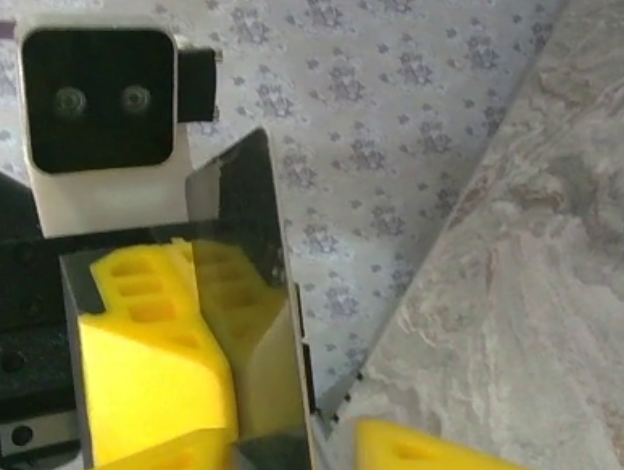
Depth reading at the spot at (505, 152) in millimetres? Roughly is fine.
~674 mm
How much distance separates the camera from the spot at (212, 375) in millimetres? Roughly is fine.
~119 mm
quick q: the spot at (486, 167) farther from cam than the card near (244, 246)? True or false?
true
